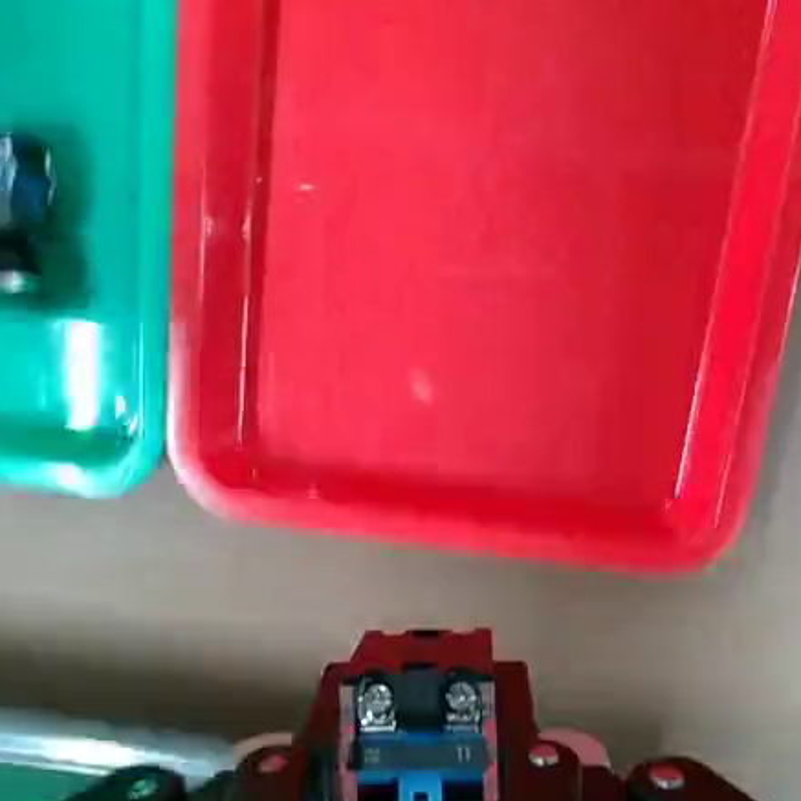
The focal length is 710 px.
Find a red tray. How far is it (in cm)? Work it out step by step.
Location: (490, 237)
Endpoints: (175, 267), (792, 286)
Apparent span = sqrt((792 - 175)^2 + (286 - 267)^2) = 617 px
Actual span: about 26.2 cm
Distance = focal length * actual span / apparent span = 710 * 26.2 / 617 = 30.1 cm
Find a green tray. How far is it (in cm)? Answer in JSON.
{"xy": [24, 393], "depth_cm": 34.9}
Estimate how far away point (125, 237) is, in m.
0.330
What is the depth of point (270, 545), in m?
0.362
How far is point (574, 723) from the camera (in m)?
0.375
